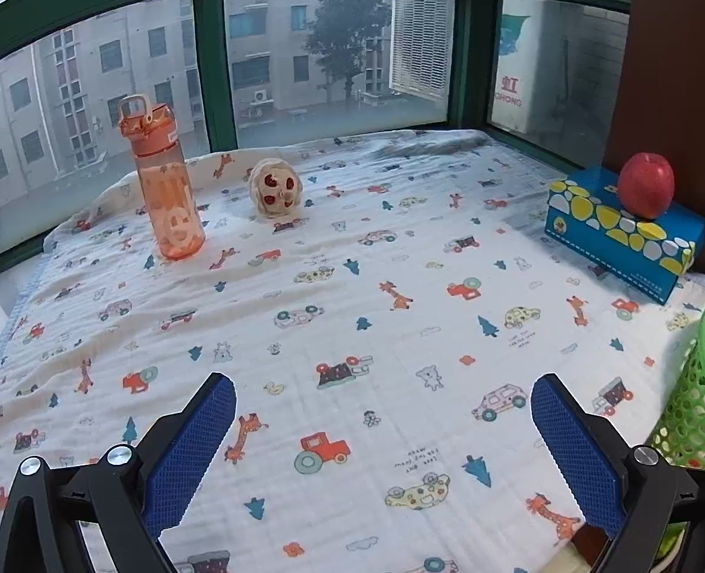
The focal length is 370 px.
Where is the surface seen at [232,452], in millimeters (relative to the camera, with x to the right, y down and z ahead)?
(-102, 138, 275)

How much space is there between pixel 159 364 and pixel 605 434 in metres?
0.39

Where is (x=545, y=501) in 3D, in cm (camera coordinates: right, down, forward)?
(14.1, 16.5, 21.6)

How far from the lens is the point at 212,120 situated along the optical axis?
2.065ft

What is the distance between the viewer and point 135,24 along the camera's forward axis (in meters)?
0.45

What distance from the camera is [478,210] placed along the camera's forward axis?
56.0cm

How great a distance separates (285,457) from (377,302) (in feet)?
0.66

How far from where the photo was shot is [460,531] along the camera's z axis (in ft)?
0.69

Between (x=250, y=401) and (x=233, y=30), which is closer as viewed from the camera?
(x=250, y=401)

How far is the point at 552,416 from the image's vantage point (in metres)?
0.09

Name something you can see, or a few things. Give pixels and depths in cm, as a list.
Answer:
- red apple (646,184): 33.0 cm
- orange bottle (164,186): 43.0 cm
- patterned cloth (382,306): 40.6 cm
- blue box (621,240): 37.6 cm

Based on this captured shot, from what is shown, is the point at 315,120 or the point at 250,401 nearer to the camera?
the point at 250,401

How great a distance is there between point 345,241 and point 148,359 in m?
0.30

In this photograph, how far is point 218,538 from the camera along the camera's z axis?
0.22 meters

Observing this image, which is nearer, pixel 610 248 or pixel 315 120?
pixel 610 248

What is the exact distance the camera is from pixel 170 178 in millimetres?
430

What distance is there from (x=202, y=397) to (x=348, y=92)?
0.80 metres

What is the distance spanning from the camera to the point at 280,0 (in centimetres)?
54.5
